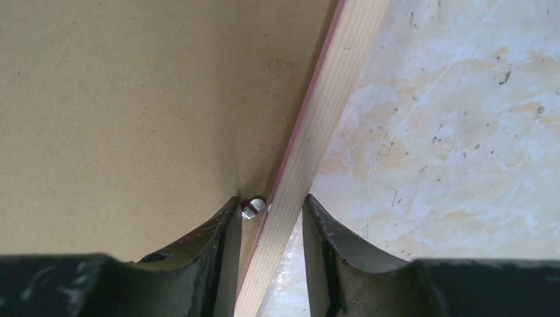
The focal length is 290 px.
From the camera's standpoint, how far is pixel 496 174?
6.29 inches

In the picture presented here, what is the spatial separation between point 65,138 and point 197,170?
0.214ft

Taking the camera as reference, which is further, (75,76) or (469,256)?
(469,256)

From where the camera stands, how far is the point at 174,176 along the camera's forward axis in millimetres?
151

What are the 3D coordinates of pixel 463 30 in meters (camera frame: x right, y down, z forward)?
(0.080, -0.056, 0.122)

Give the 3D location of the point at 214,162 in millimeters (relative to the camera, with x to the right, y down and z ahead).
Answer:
(-34, 1, 146)

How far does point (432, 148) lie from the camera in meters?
0.150

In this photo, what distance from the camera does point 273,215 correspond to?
0.490ft

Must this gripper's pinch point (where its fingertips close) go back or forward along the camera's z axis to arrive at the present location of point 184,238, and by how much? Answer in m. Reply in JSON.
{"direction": "back", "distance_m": 0.059}

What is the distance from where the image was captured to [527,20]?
0.397 feet

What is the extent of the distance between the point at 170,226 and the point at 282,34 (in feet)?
0.410

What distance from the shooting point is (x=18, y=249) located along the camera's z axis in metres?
0.178

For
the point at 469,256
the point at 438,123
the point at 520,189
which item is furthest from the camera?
the point at 469,256

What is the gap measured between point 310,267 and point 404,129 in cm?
8.4

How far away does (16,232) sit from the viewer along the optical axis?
0.563 feet

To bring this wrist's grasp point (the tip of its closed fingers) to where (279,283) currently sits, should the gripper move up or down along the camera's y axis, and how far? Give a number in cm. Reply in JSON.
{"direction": "down", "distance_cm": 6.6}

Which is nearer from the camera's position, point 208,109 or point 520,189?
point 208,109

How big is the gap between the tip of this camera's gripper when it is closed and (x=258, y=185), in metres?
0.011

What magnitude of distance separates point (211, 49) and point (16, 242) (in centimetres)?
17.6

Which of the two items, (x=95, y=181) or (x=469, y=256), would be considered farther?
(x=469, y=256)

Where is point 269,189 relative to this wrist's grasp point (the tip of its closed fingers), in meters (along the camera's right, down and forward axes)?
(-0.002, -0.005, 0.003)

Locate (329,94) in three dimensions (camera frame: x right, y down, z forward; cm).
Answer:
(2.1, -2.7, 11.9)

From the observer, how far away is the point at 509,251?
0.192m

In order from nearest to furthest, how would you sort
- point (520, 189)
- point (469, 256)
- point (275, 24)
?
point (275, 24) → point (520, 189) → point (469, 256)

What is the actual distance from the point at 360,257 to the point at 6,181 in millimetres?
186

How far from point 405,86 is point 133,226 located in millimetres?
170

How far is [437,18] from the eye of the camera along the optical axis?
11.9cm
